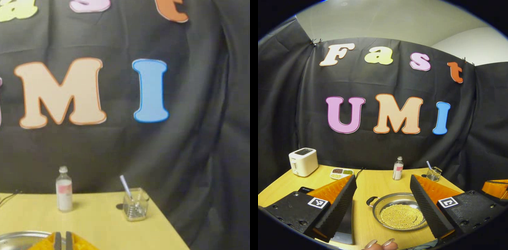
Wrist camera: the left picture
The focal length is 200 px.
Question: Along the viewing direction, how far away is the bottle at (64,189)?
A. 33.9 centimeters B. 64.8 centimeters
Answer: B

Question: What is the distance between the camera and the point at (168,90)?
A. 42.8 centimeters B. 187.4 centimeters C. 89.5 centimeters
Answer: C

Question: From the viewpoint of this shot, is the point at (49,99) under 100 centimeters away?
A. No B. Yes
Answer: B

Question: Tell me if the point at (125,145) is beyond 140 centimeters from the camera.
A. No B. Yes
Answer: A

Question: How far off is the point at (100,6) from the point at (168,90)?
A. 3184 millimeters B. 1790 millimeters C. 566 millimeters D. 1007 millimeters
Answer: C

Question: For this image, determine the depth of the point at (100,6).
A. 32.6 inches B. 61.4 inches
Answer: A

